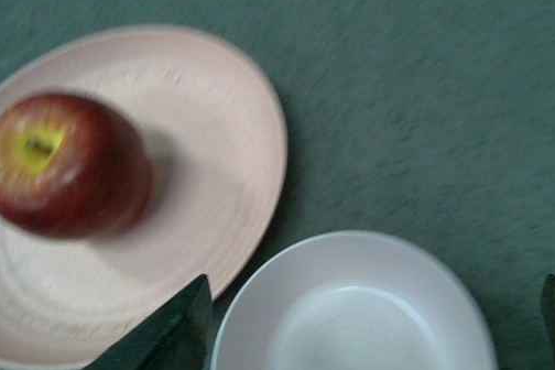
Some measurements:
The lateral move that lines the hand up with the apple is 0.135 m to the left.
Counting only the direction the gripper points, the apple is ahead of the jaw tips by 0.107 m.
